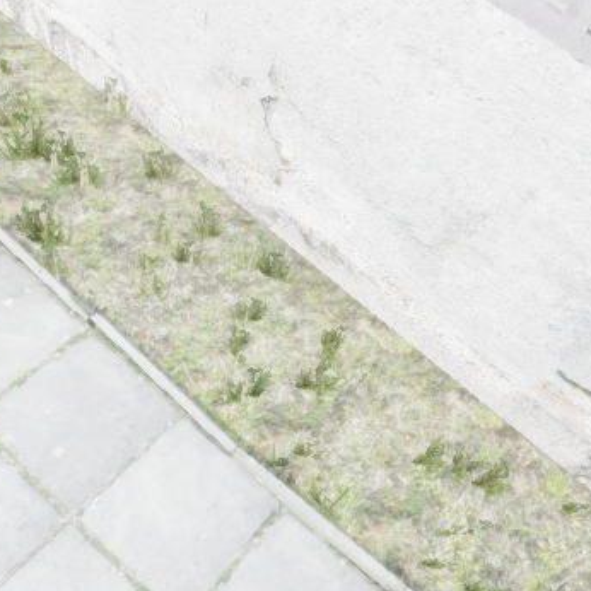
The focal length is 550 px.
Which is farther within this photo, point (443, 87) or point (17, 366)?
point (17, 366)

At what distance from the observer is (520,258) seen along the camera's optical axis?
353cm

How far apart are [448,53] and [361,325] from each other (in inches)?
94.6

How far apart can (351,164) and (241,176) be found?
4.33 feet

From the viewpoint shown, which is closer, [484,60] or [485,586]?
[484,60]

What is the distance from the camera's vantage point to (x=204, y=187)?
5.34 metres

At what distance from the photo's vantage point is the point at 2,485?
363cm

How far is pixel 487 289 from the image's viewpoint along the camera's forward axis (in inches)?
152

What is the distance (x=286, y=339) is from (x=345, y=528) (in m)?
1.60

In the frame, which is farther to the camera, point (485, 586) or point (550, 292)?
point (485, 586)

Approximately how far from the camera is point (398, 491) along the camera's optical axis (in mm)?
4078

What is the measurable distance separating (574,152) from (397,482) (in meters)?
2.63

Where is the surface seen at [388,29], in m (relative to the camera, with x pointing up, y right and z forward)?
(1.54, 0.55, 3.24)

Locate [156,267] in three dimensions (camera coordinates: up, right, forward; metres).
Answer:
(0.23, -1.17, 4.76)

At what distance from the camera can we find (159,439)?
393 cm

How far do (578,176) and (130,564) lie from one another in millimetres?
3582

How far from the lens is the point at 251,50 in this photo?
4.05m

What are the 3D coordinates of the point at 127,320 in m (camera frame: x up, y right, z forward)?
(-0.21, -1.32, 4.44)

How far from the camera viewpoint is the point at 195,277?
477 centimetres

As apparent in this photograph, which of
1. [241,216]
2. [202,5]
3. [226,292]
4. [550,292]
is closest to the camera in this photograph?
[550,292]

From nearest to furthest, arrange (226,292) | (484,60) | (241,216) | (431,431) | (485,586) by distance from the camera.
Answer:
(484,60) < (485,586) < (431,431) < (226,292) < (241,216)

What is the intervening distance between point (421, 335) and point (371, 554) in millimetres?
1818

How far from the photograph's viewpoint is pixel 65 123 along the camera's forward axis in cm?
543
